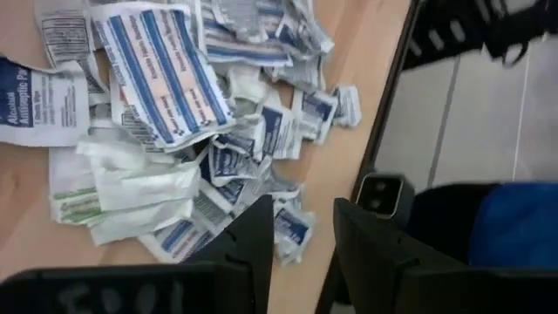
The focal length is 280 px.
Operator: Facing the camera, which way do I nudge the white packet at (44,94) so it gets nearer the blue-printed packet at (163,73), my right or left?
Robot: Left
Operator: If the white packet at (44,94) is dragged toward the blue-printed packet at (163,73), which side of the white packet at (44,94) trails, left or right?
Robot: Left
